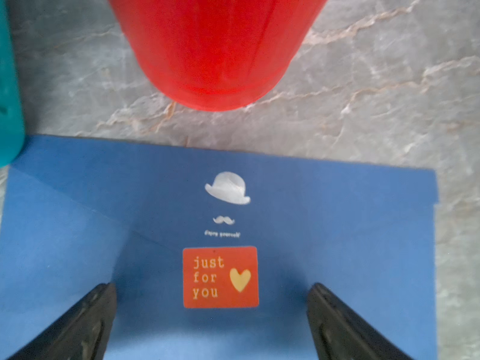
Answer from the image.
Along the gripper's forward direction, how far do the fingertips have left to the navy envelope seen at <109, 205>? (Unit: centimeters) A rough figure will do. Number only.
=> 2
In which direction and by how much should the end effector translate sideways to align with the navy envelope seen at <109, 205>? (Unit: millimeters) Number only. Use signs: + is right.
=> -51
